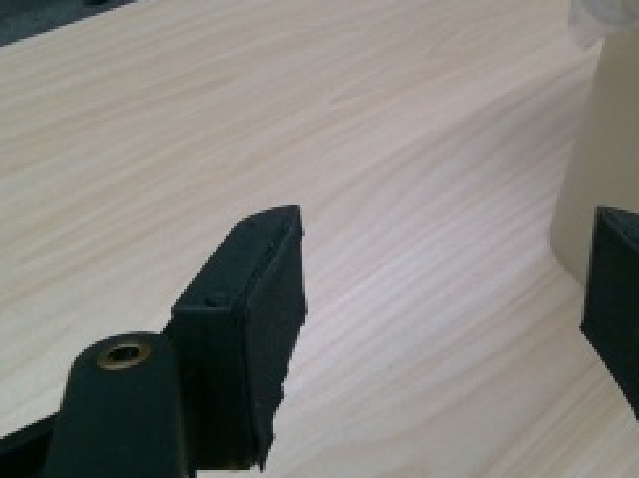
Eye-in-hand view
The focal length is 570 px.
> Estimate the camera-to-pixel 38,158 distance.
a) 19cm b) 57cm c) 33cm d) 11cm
c
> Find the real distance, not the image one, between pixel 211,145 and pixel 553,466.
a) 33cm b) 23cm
b
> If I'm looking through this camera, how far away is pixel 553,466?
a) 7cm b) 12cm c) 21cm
c
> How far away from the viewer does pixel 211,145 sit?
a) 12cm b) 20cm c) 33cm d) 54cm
c
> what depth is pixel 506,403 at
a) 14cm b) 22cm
b
